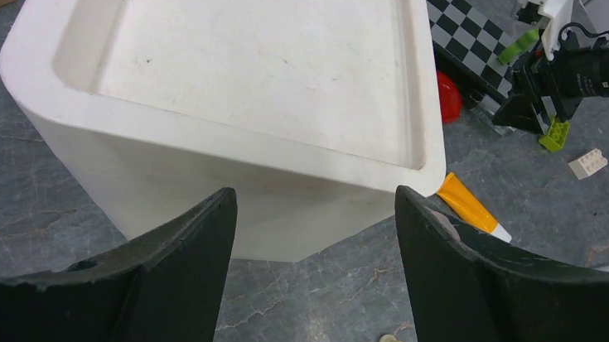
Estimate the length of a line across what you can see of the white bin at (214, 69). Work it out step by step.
True size ≈ 19.3 cm
Edges: (19, 105), (438, 105)
Size in the image = 438 − 19 = 419 px
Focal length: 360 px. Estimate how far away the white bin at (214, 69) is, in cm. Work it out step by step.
Distance = focal length × true size ÷ size in the image = 360 × 19.3 ÷ 419 = 16.6 cm
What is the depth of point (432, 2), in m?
0.602
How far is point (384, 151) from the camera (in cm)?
19.8
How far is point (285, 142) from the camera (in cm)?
15.6
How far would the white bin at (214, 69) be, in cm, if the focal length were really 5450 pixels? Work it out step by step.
Distance = focal length × true size ÷ size in the image = 5450 × 19.3 ÷ 419 = 251.0 cm
